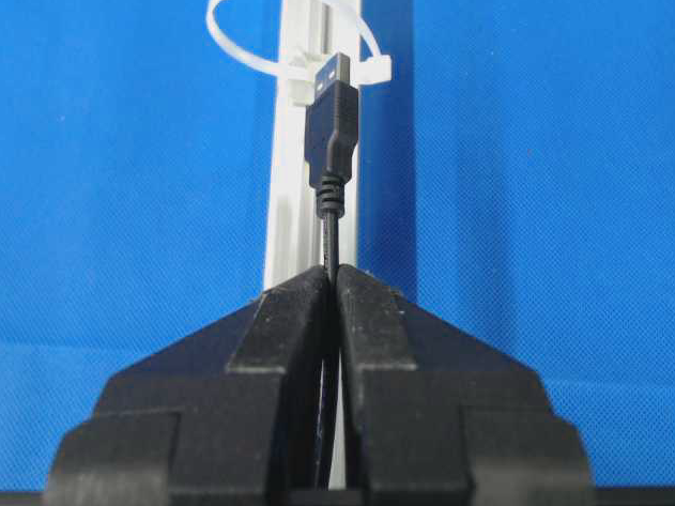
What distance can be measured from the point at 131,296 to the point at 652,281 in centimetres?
18.4

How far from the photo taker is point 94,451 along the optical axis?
0.217 feet

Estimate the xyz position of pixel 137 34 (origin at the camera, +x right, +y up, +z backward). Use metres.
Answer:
(-0.081, 0.088, -0.282)

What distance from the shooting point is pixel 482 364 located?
0.276 ft

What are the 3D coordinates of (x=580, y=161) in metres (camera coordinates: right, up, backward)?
(0.093, 0.035, -0.267)

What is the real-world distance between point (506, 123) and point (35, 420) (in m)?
0.20

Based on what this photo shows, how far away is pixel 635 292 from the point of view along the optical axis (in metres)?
0.25

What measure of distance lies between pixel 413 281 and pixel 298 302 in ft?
0.44

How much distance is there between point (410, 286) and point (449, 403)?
0.566 feet

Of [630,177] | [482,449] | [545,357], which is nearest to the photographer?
[482,449]

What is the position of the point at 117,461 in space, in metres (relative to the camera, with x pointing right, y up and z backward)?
(-0.021, -0.020, -0.065)

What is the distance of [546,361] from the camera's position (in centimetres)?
23.6

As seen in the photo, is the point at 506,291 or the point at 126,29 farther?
the point at 126,29

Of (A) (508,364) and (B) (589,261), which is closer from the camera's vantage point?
(A) (508,364)

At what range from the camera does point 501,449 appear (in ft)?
0.23

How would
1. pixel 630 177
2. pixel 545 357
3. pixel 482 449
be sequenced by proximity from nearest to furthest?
pixel 482 449, pixel 545 357, pixel 630 177

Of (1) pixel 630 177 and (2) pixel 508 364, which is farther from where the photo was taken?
(1) pixel 630 177

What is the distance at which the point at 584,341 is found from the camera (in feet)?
0.79

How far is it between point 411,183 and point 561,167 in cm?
5.8

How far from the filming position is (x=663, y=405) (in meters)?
0.23

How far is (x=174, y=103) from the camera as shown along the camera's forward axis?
0.27 metres

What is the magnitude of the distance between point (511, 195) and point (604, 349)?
0.07 m

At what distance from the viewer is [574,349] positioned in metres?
0.24
